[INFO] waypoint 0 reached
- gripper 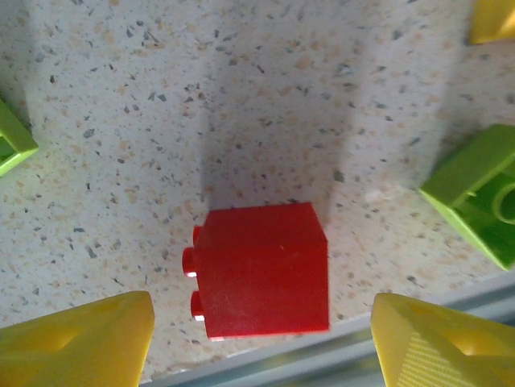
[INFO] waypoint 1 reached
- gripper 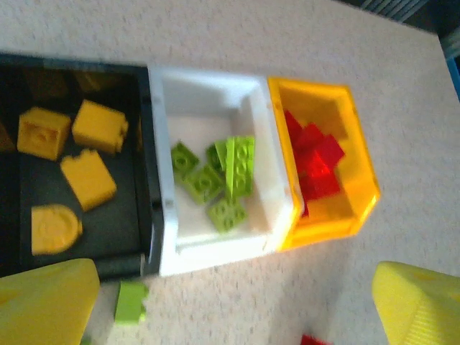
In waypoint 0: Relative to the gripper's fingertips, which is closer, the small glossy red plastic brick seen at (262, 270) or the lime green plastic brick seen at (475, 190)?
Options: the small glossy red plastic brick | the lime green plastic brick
the small glossy red plastic brick
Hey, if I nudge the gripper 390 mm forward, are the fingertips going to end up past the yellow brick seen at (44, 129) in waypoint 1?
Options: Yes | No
Yes
